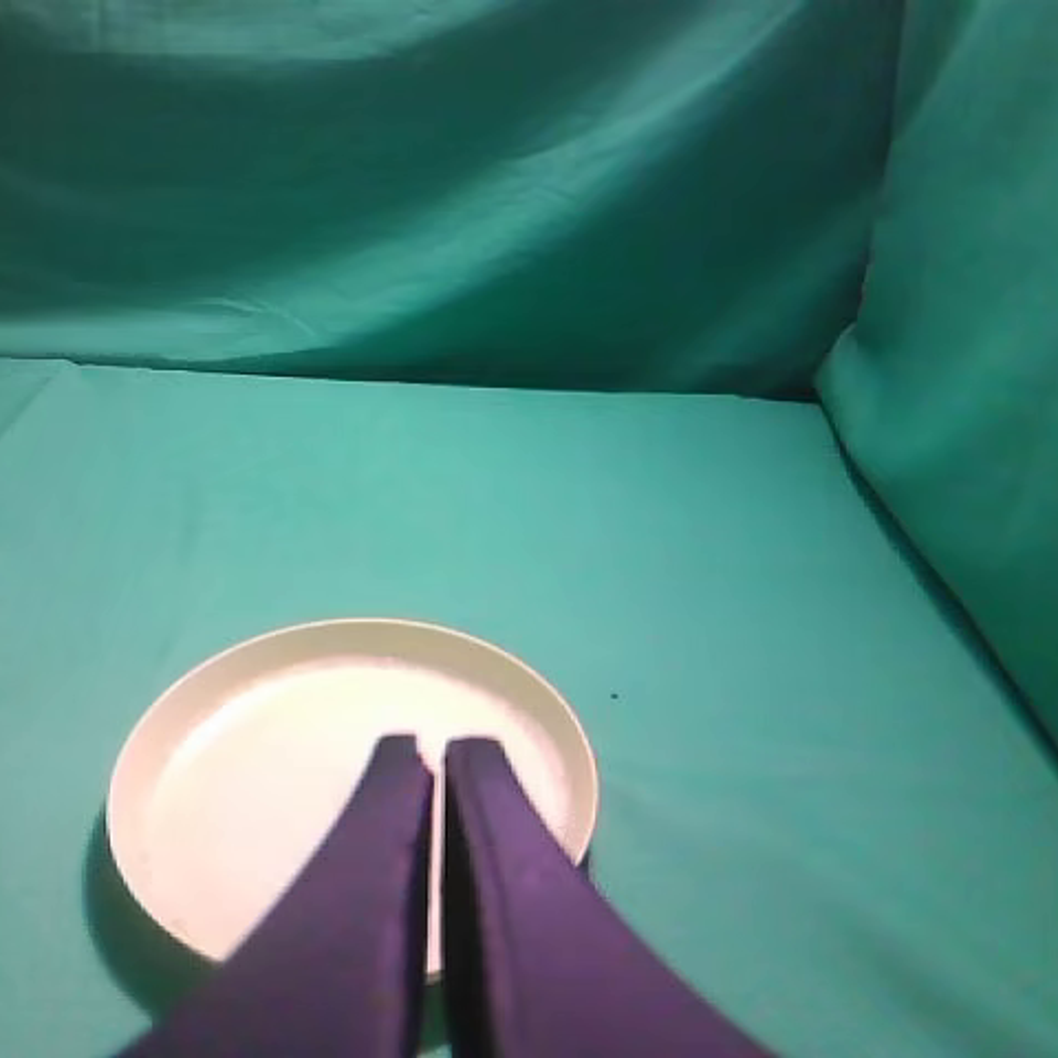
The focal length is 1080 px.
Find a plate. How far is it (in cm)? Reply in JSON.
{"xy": [236, 772], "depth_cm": 43.8}
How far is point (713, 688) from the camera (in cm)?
48.7
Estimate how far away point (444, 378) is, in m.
0.780
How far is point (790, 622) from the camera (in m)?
0.529
